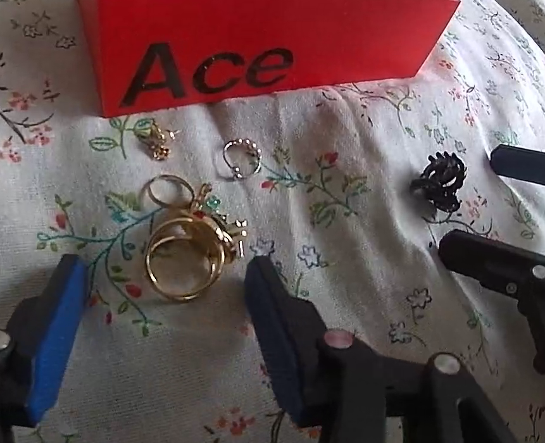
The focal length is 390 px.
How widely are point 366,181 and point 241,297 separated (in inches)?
2.74

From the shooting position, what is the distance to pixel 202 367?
10.7cm

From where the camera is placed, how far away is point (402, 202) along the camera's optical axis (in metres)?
0.157

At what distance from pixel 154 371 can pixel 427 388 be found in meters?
0.072

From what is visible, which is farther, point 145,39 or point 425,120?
point 425,120

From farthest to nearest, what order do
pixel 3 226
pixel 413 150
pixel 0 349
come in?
pixel 413 150, pixel 3 226, pixel 0 349

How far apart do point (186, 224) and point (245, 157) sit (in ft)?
0.133

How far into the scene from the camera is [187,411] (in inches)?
3.89

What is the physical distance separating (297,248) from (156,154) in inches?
2.43

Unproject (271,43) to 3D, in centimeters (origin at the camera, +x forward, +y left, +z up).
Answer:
(13.8, -0.2, 6.7)

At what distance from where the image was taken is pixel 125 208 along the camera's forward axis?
0.398ft

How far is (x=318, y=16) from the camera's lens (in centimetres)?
13.4

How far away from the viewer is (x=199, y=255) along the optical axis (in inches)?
4.87

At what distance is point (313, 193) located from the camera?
0.498ft

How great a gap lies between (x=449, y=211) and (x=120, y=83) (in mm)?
147

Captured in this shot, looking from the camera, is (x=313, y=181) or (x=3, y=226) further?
(x=313, y=181)

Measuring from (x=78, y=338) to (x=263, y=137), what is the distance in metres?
0.104

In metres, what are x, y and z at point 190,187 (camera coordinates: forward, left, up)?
(0.135, 0.029, 0.012)

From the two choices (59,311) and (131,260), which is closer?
(59,311)

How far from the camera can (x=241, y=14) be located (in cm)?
11.8

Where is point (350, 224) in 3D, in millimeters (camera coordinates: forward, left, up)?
(148, -30, -2)

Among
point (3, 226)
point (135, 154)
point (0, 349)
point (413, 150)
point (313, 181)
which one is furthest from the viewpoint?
point (413, 150)

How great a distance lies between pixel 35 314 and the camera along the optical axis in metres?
0.076
